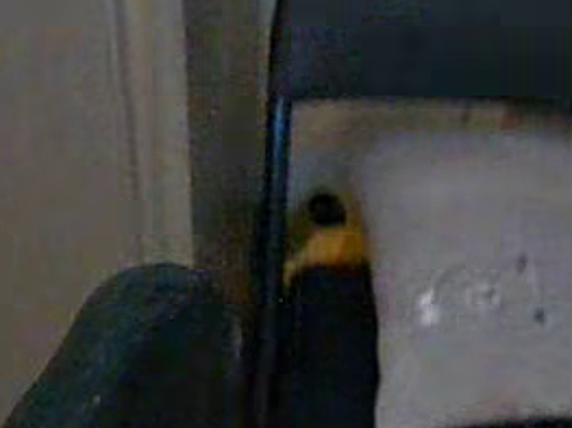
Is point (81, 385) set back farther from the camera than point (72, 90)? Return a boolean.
false

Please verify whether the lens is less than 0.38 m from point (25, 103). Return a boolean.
false

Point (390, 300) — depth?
0.66 m

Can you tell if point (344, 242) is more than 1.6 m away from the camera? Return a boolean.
false

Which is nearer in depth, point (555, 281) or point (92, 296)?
point (92, 296)

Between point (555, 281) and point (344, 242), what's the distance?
0.27 m

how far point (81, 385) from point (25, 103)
0.48 m

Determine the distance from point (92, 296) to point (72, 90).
0.45 m

